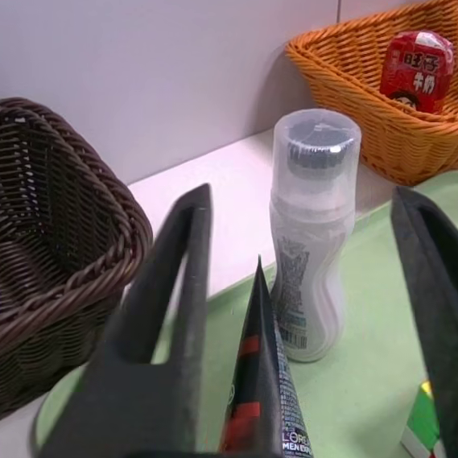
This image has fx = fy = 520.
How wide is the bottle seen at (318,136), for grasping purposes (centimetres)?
approx. 3.7 centimeters
